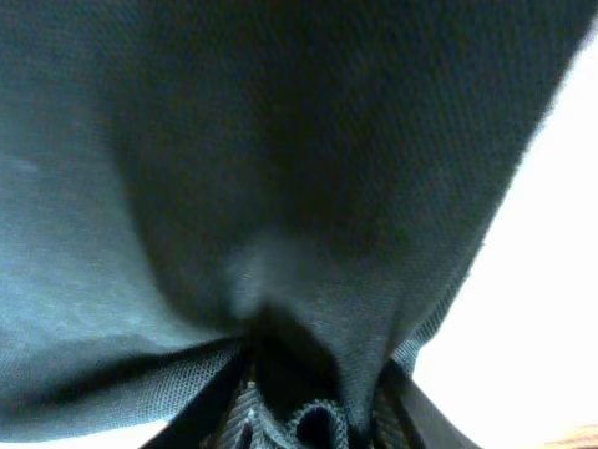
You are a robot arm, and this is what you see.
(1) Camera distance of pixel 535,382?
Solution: 99 mm
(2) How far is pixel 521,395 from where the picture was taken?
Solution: 103 mm
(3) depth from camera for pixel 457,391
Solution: 107 mm
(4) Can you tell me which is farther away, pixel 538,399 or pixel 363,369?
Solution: pixel 538,399
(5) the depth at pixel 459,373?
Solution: 101 mm
